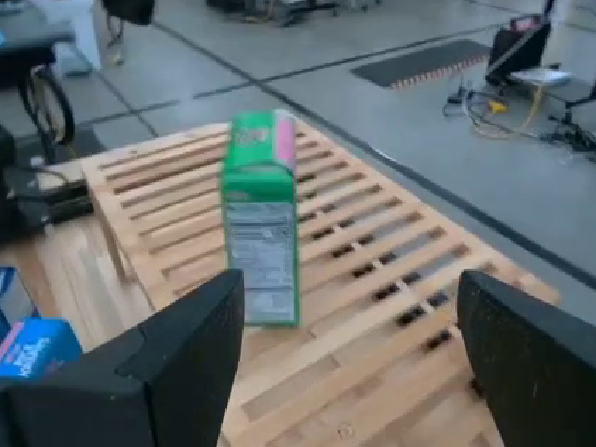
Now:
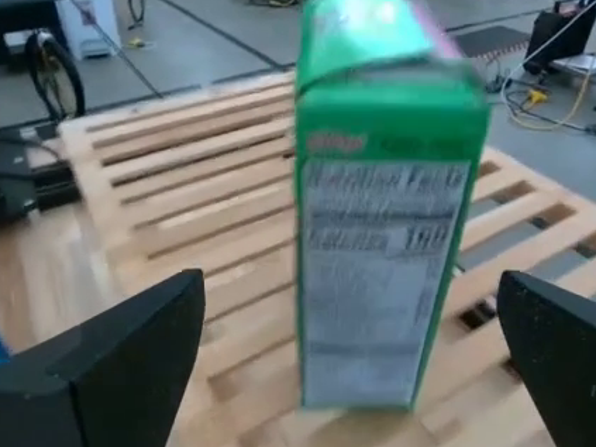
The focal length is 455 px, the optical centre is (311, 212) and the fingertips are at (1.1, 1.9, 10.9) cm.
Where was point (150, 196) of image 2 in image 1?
[149, 213]
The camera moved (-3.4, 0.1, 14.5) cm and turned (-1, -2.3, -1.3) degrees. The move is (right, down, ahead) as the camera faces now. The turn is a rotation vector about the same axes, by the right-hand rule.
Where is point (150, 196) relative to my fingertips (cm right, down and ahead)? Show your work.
In image 1: (149, 213)
Lens distortion: small
With the camera's turn undone = (149, 213) rotated by (1, 2.3, 1.3) degrees = (169, 202)
Disparity in x = 169 - 150 = 19 px
Pixels from centre = 169 - 311 = -142 px
Depth = (focal length · move right - pixels from centre · move ahead) / disparity = (455 · (-3.4) - (-142) · 14.5) / 19 = (-1547 - (-2059)) / 19 = 512 / 19 = 26.9 cm
Right of the camera = (x - centre x) · depth / focal length = (150 - 311) · 26.9 / 455 = -9.5 cm
Down from the camera = (y - centre y) · depth / focal length = (196 - 212) · 26.9 / 455 = -0.9 cm
Offset = (right, down, depth) - fingertips = (-9.5, -0.9, 26.9) - (1.1, 1.9, 10.9) = (-10.6, -2.8, 16.0) cm
Between the fingers? no
